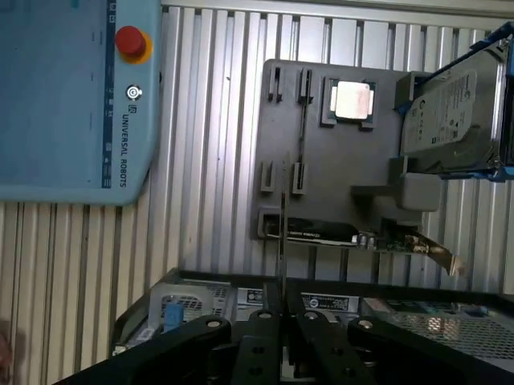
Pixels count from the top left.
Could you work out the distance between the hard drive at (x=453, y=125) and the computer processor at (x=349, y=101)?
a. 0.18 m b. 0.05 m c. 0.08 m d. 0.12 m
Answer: d.
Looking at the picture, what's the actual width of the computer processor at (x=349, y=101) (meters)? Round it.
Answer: 0.05 m
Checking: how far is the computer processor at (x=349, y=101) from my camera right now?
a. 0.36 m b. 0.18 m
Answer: a.
